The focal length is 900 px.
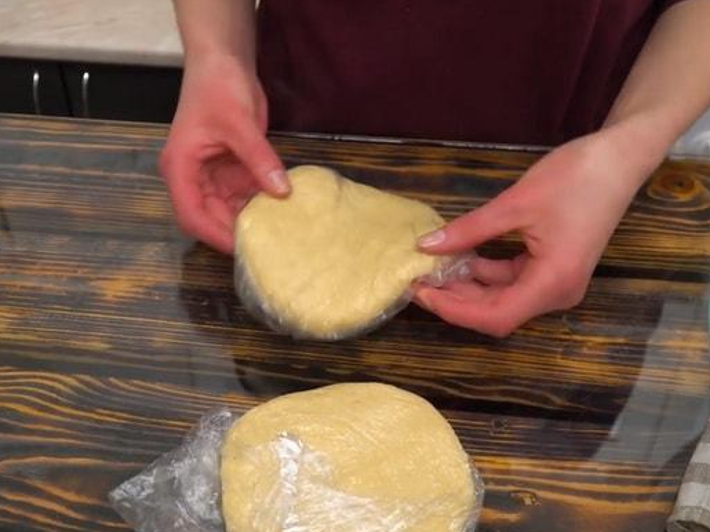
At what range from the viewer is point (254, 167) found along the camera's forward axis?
85cm

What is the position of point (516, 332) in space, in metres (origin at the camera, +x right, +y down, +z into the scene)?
(0.14, 0.06, 0.82)

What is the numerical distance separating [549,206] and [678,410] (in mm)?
202

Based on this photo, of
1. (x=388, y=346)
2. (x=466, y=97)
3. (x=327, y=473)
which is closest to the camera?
(x=327, y=473)

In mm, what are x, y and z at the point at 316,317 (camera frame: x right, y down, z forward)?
(-34, 45, 791)

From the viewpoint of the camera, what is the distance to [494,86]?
3.24ft

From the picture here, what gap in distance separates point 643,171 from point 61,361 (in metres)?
0.55

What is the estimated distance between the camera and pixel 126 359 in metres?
0.79

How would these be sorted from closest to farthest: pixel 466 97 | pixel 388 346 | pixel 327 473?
pixel 327 473 < pixel 388 346 < pixel 466 97

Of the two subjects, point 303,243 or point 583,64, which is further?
point 583,64

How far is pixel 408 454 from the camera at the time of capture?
705 mm

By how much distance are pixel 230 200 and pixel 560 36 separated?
0.38 m

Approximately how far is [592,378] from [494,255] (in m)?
0.16

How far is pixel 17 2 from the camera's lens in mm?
1532

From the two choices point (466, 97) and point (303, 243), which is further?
point (466, 97)

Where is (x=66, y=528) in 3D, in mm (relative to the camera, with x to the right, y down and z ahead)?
(-219, 200, 677)

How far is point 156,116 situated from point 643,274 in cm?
95

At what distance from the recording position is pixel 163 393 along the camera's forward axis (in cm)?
77

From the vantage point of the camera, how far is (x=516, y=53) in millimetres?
955

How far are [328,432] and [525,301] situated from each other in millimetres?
203

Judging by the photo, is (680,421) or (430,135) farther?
(430,135)

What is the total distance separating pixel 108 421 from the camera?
2.45ft

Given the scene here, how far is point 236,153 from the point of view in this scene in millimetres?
866
